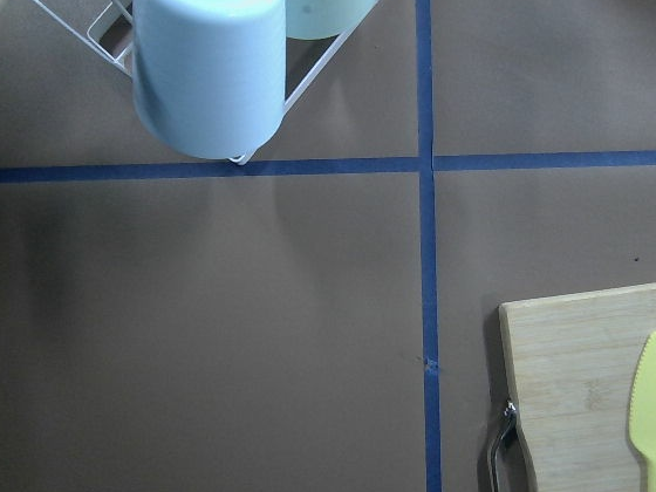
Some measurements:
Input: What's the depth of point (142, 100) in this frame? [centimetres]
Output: 26.0 cm.
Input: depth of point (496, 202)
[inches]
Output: 14.1 in.
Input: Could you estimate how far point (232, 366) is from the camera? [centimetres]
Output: 36.5 cm.
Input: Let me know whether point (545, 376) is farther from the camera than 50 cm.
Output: No.
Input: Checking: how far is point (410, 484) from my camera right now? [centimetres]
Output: 35.6 cm.
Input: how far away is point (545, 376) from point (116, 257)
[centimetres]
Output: 29.1 cm.
